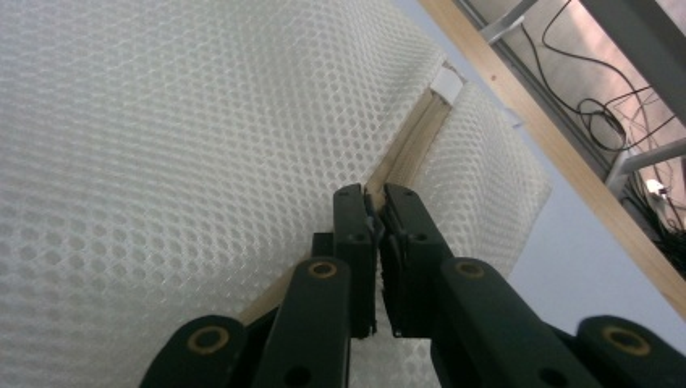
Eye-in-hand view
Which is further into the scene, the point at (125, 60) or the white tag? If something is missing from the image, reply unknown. The white tag.
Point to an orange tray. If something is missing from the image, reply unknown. unknown
